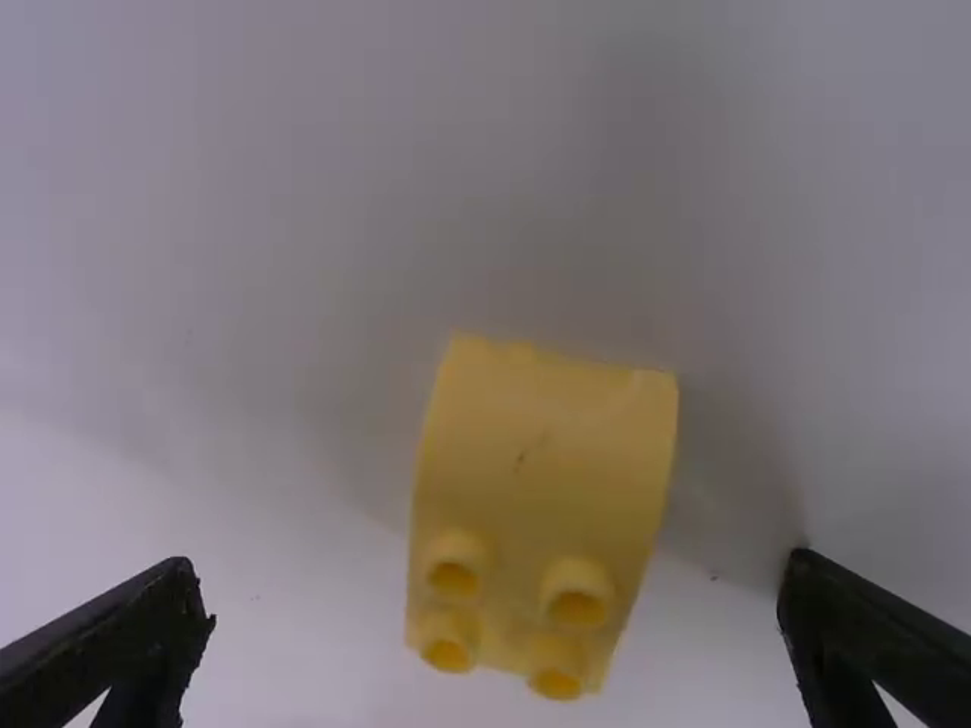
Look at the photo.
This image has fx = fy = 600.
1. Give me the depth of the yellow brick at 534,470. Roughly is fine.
Estimated at 0.07 m.
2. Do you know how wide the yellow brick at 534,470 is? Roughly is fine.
Approximately 0.03 m.
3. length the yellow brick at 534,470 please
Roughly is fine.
0.05 m end to end.
